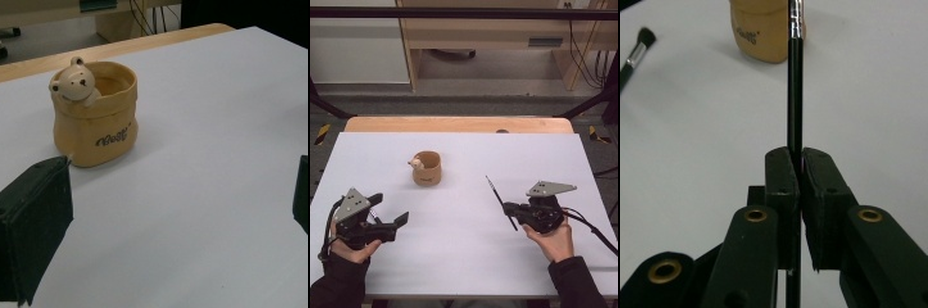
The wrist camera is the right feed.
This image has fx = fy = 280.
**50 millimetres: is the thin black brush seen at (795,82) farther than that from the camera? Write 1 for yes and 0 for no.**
1

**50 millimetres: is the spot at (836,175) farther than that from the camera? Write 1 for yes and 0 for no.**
1

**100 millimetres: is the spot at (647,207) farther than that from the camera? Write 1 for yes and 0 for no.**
1

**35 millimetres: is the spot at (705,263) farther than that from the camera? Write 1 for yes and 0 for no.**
1

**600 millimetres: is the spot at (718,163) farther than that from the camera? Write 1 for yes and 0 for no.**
0

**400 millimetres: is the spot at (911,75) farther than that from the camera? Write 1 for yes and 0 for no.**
0

